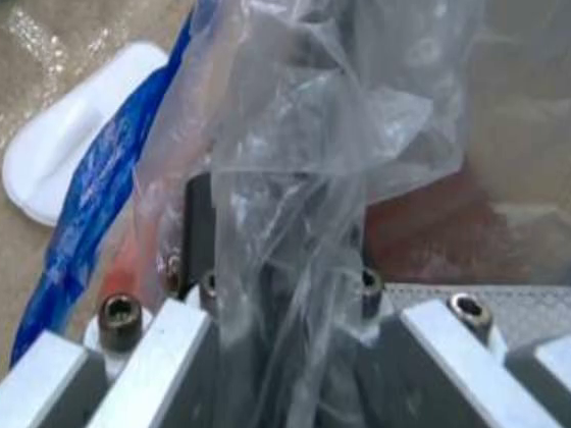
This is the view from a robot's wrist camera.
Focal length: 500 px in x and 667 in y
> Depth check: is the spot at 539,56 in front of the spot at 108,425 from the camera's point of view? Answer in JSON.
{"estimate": false}
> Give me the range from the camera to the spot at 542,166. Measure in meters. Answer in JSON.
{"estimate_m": 0.225}
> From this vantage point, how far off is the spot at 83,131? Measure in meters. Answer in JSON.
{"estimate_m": 0.543}
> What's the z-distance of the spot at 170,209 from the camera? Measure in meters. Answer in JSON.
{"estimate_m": 0.124}
